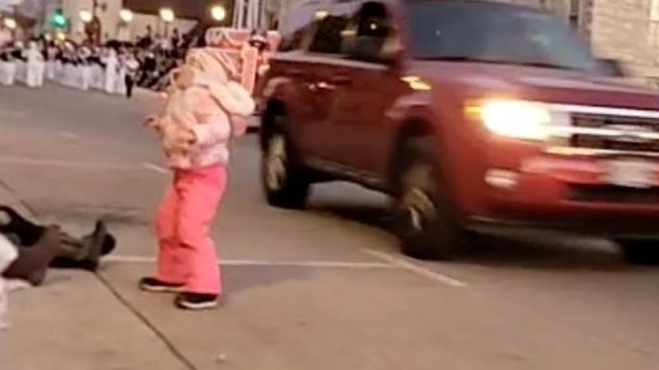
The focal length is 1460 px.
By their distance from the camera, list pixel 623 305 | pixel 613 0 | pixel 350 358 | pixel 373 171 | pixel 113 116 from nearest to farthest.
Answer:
pixel 350 358, pixel 623 305, pixel 373 171, pixel 113 116, pixel 613 0

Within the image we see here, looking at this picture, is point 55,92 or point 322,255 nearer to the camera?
point 322,255

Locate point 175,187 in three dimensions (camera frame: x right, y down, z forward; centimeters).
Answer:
(-79, 1, 750)

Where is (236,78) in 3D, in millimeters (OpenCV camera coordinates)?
(-491, -562, 7695)

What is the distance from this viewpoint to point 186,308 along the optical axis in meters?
7.32

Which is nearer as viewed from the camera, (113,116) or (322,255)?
(322,255)

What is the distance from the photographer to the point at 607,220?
31.2 feet

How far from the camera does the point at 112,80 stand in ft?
188

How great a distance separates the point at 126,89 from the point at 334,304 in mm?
47832

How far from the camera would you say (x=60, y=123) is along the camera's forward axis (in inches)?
1020

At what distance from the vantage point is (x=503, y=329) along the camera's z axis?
7383 mm

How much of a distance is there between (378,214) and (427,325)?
18.1 feet

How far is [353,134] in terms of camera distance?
36.7 ft

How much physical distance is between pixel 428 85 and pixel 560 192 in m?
1.24

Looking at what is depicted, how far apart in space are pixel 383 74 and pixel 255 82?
309 cm

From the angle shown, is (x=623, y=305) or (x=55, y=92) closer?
(x=623, y=305)

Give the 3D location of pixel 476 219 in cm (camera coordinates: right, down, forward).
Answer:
(95, 22, 938)

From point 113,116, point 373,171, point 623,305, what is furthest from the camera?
point 113,116

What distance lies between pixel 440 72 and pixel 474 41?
37.1 inches

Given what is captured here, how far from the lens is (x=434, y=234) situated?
9629 millimetres

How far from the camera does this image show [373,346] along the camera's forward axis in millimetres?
6713

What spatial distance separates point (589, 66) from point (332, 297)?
148 inches

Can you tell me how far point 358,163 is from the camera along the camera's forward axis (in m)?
11.1
